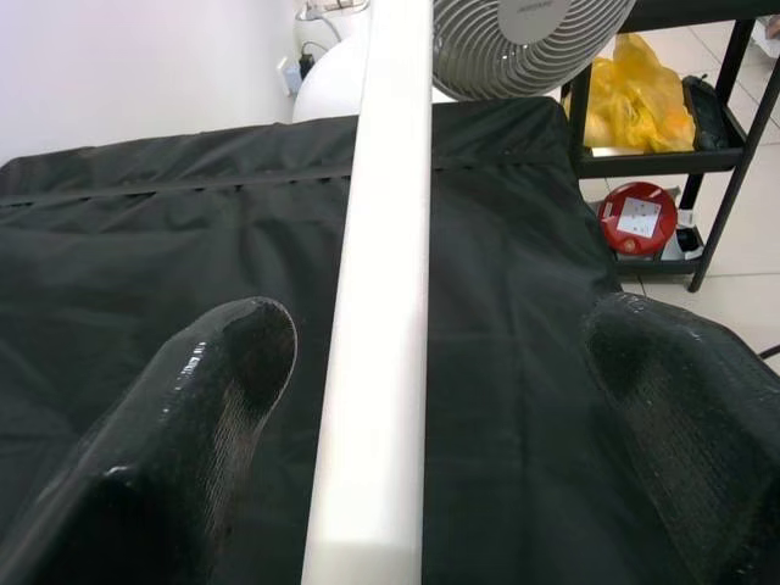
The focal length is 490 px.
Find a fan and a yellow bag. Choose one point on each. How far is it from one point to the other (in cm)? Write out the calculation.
Fan: pixel (524, 35), depth ≈ 48.5 cm
Yellow bag: pixel (634, 90), depth ≈ 93.5 cm
Difference in the image plane ≈ 35.3 cm
Depth difference = 93.5 − 48.5 = 45.0 cm
Total distance = √(difference in the image plane² + depth difference²) = √(35.3² + 45.0²) = 57.2 cm
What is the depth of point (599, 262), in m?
0.311
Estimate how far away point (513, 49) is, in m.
0.501
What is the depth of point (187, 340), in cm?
7.2
